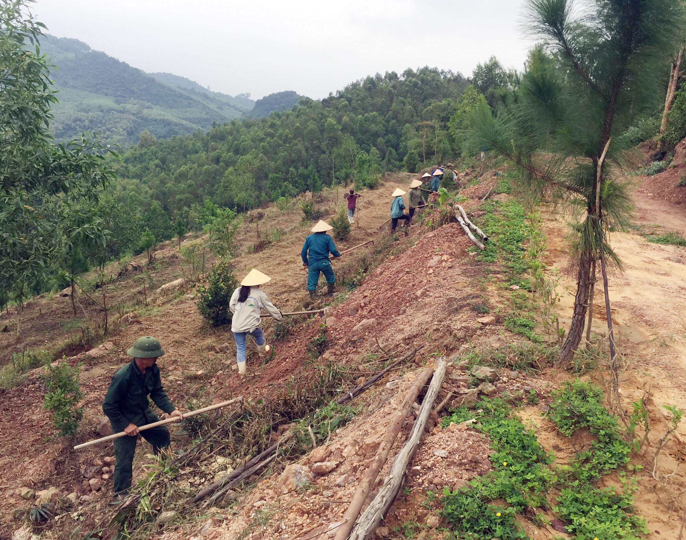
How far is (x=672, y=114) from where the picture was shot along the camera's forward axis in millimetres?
13297

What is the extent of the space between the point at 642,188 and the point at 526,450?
45.8ft

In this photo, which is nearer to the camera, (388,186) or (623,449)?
(623,449)

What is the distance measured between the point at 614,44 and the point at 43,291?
1073 centimetres

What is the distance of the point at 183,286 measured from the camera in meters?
9.57

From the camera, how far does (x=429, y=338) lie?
4527 mm

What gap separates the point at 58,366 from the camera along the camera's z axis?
4922 mm

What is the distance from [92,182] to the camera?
5312 mm

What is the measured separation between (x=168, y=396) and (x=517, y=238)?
5678mm

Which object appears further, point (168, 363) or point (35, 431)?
point (168, 363)

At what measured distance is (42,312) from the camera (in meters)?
10.5

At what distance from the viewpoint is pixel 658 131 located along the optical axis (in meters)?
14.8

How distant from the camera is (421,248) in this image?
303 inches

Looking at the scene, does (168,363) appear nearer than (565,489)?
No

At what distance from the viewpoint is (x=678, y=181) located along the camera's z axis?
12078 millimetres

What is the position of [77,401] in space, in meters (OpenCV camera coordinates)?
(-2.88, 1.42, 4.58)

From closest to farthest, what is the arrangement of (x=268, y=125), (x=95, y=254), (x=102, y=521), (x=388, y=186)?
(x=102, y=521) → (x=95, y=254) → (x=388, y=186) → (x=268, y=125)

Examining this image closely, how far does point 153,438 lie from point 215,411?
0.67m

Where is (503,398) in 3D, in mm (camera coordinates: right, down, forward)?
(1265, 1015, 3342)

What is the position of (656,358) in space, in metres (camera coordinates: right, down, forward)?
(2.99, 0.84, 4.04)

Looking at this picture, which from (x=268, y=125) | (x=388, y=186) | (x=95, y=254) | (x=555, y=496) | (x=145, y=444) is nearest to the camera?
(x=555, y=496)

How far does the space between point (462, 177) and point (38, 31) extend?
14.3m

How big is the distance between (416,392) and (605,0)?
325 cm
